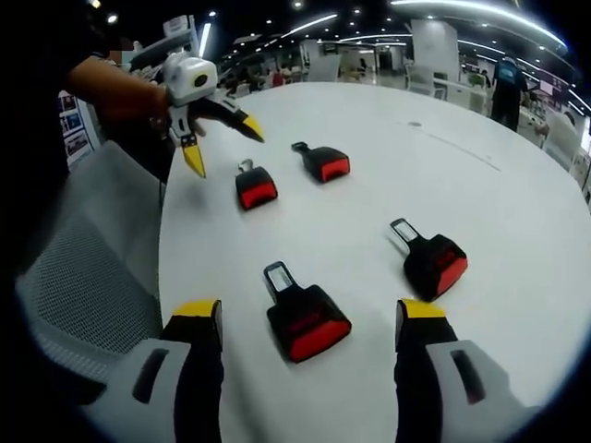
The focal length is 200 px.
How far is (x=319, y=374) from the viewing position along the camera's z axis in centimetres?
11.2

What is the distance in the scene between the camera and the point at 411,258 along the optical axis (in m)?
0.15

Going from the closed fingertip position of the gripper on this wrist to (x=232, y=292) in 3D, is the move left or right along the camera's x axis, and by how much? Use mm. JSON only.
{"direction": "left", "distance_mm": 72}

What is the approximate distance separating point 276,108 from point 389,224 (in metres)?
0.76

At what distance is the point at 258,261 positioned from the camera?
199mm

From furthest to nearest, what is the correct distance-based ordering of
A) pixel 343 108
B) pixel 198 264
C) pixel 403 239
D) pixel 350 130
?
pixel 343 108, pixel 350 130, pixel 198 264, pixel 403 239

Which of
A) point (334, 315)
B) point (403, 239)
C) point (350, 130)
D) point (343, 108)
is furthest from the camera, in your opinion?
point (343, 108)

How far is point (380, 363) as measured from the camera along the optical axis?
0.356 ft

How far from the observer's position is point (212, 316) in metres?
0.07

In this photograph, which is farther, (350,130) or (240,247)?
(350,130)

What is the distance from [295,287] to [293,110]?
2.277ft

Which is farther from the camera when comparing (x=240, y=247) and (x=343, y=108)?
(x=343, y=108)

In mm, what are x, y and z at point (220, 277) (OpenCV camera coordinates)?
(-87, 62, 191)

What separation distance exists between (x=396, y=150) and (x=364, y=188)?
0.474 ft

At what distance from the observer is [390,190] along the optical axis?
0.24m

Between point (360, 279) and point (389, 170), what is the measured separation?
192 millimetres

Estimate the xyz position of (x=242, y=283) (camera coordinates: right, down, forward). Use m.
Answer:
(-0.059, 0.064, 0.181)

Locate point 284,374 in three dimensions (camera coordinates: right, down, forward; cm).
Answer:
(-1.3, 11.9, 11.5)

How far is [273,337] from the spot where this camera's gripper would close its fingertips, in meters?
0.05

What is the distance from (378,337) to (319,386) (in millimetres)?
59

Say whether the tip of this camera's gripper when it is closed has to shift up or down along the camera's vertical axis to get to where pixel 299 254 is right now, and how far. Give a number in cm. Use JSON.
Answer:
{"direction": "up", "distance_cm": 2.6}

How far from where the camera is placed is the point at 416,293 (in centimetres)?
14.2

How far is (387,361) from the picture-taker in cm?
10.8

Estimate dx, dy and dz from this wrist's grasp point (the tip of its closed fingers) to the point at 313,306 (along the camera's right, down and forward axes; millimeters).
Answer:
(5, 1, 4)

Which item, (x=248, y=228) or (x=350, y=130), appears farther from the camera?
(x=350, y=130)

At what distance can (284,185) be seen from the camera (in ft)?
0.95

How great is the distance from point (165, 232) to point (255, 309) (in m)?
0.22
